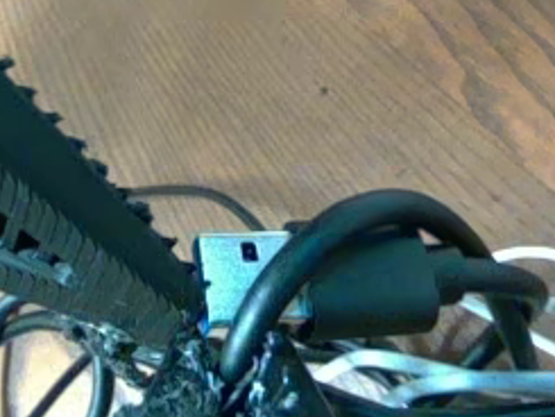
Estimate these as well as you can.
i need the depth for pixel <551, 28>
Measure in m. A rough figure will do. 0.30 m.
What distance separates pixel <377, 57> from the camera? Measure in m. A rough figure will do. 0.33 m.
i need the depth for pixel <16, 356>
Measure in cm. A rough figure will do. 35 cm.
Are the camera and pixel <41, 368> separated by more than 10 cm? Yep.
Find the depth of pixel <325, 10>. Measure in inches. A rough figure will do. 14 in.
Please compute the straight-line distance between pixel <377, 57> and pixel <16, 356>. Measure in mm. 221 mm.
